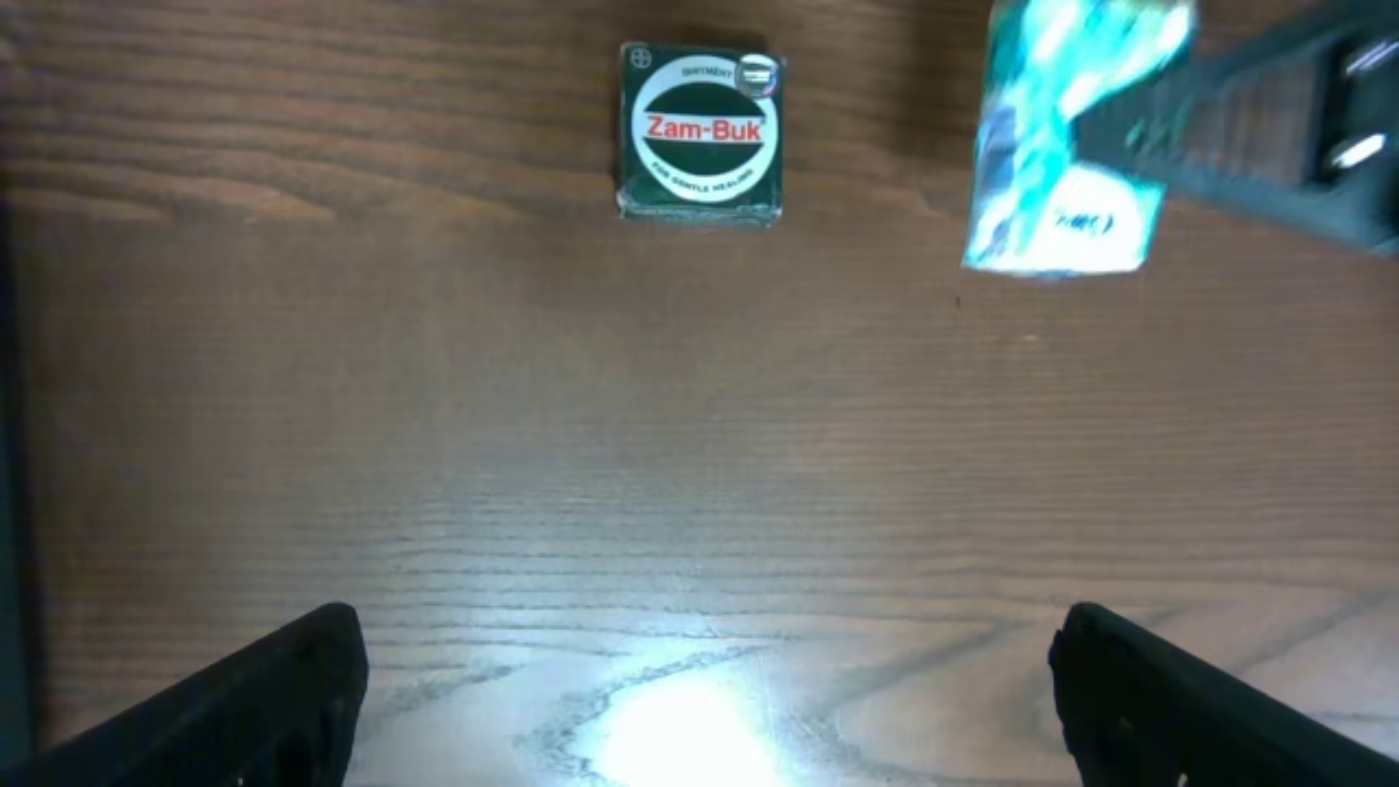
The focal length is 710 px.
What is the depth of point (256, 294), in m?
0.275
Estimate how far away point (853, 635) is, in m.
0.308
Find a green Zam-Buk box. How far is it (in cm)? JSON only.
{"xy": [702, 95], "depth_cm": 27.0}
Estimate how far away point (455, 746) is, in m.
0.289
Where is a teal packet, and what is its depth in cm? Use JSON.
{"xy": [1065, 217], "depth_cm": 20.8}
